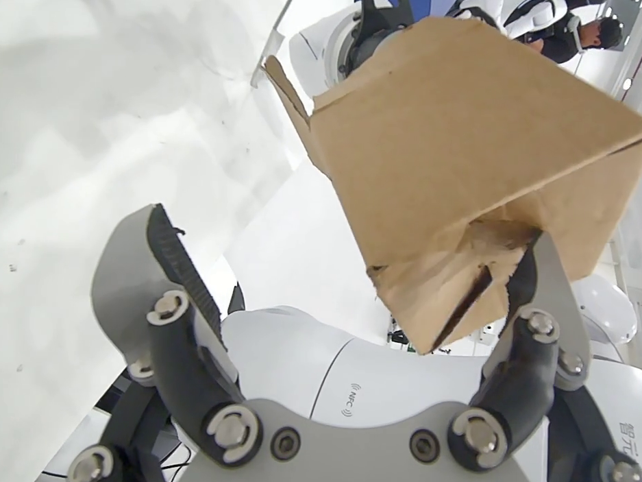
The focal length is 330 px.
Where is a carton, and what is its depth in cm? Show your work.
Position in the image: (475, 155)
Edge pixels: (343, 209), (593, 86)
Apparent size = √((593 - 343)² + (209 - 86)²) = 279 px
Actual size ≈ 8.0 cm
Depth = focal length · actual size / apparent size = 330 · 8.0 / 279 = 9.5 cm
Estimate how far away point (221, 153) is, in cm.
37.1
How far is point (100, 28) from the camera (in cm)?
22.4
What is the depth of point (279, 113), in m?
0.460
